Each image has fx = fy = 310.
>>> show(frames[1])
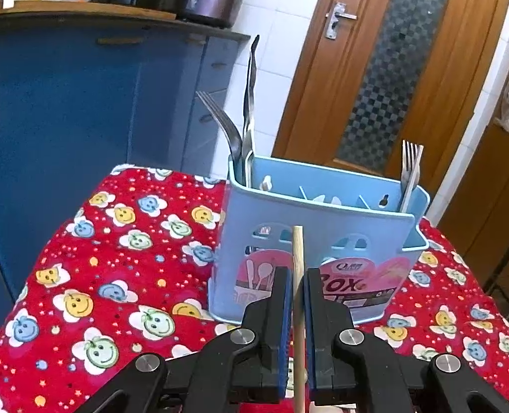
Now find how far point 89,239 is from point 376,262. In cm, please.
29.1 cm

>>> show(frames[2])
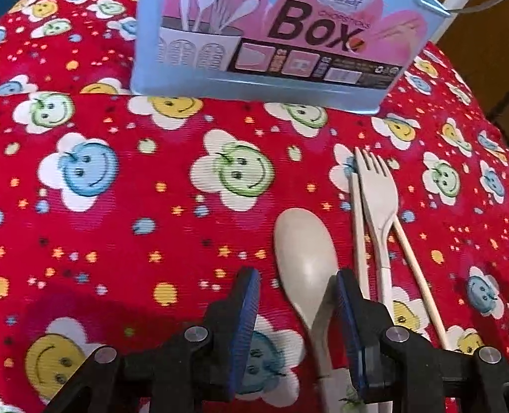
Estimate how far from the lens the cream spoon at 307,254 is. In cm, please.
13.1 cm

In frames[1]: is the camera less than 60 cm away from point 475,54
no

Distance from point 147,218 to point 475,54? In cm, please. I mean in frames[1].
148.3 cm

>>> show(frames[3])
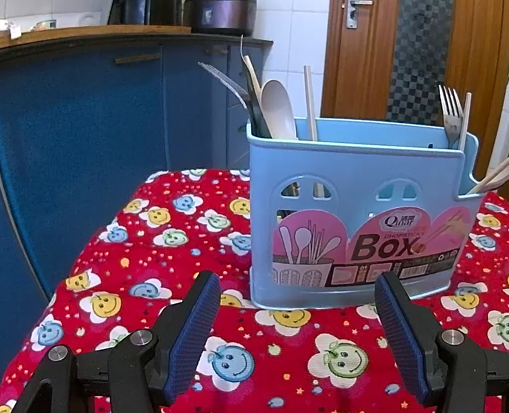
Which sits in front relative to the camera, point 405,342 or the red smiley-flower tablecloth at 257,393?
point 405,342

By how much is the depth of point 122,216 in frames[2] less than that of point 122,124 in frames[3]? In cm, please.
48.9 cm

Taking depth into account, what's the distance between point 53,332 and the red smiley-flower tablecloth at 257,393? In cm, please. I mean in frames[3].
16.4 cm

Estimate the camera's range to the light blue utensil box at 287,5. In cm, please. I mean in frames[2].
12.6 cm

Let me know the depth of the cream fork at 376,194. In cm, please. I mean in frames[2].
15.5 cm

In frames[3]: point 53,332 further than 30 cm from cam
no

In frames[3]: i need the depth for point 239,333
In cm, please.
20.1 cm

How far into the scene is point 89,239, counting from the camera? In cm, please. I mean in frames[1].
30.3 cm

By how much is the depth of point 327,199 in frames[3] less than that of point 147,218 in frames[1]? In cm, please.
18.1 cm

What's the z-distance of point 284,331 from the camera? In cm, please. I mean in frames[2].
11.6 cm

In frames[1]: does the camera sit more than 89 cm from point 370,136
yes

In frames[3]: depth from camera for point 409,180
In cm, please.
17.7 cm

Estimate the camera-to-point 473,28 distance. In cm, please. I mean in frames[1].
96.0 cm

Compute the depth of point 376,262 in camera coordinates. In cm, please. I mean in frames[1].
24.3 cm

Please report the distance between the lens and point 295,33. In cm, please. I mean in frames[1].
122.5 cm

